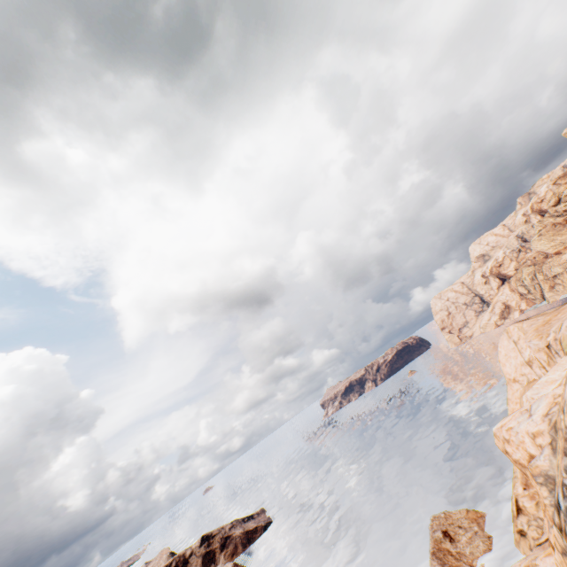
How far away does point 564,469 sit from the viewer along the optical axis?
400 inches

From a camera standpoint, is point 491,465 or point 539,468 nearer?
point 539,468

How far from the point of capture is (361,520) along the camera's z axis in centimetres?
5922

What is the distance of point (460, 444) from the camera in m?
61.5

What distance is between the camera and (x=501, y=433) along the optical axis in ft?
54.0

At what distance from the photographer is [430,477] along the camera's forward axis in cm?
5731

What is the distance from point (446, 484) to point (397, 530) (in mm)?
12180

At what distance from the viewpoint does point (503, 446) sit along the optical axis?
16.9m

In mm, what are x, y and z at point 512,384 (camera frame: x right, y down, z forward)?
(30041, 13306, 37188)

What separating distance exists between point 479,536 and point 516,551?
5053 mm

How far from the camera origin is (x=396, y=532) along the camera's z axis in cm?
4906

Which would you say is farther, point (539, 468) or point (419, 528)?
point (419, 528)

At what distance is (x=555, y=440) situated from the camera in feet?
40.3

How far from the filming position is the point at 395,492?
6078cm

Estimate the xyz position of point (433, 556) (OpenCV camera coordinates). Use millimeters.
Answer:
(19383, 35279, 36594)

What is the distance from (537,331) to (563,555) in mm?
23501

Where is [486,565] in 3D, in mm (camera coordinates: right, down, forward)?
(24003, 33312, 33469)

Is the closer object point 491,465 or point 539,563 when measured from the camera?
point 539,563

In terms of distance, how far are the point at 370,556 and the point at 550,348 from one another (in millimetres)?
46163

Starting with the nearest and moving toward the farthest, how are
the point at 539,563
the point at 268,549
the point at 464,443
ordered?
the point at 539,563
the point at 464,443
the point at 268,549

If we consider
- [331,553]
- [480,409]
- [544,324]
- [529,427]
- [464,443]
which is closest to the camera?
[529,427]

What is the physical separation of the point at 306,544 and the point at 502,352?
204 ft

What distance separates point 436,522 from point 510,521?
10.0 meters
